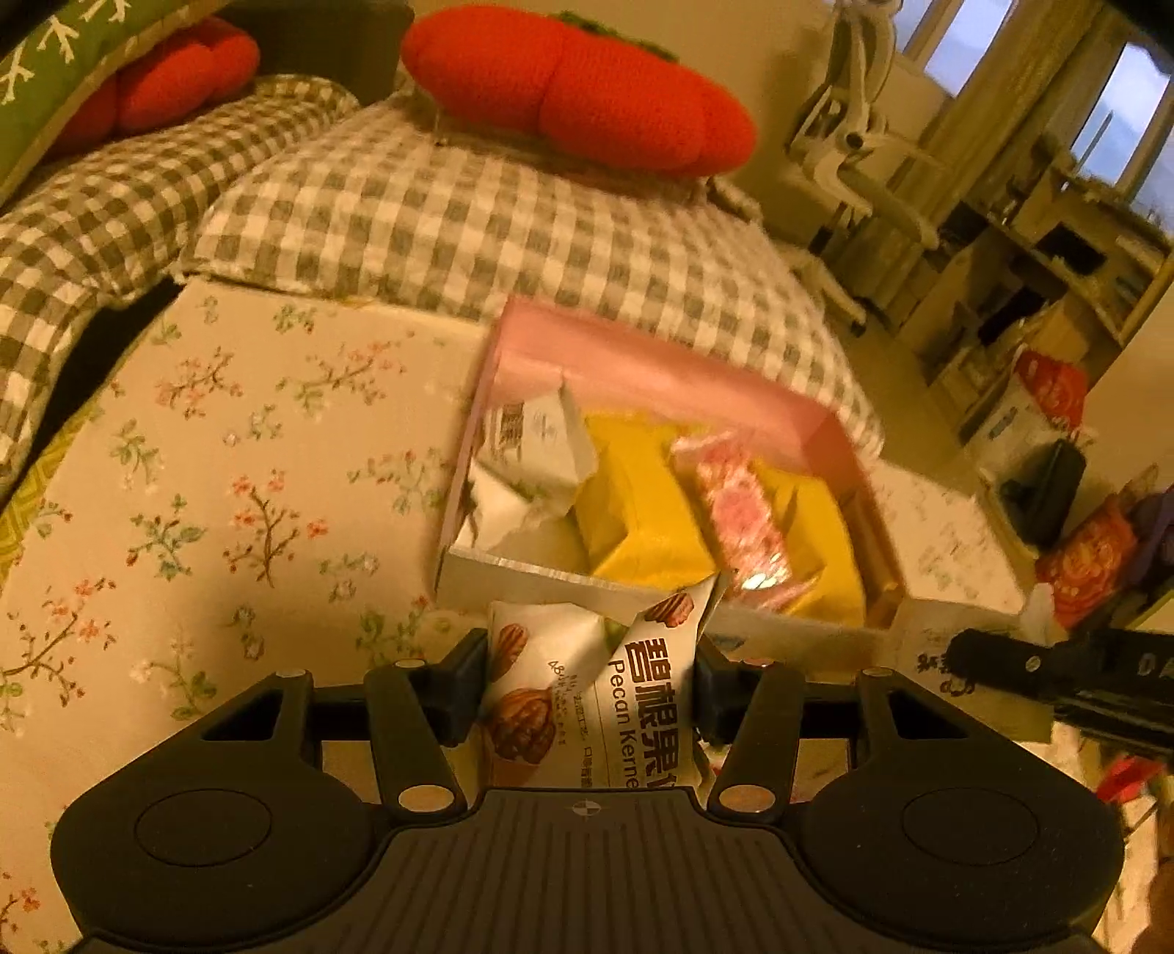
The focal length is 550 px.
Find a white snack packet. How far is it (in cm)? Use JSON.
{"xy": [585, 704], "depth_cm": 11.1}
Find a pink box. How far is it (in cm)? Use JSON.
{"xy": [613, 365], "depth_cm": 35.5}
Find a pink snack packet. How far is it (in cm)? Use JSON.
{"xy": [711, 465], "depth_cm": 26.7}
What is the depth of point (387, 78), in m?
0.510
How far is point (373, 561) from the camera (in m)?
0.224
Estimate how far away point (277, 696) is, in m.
0.081
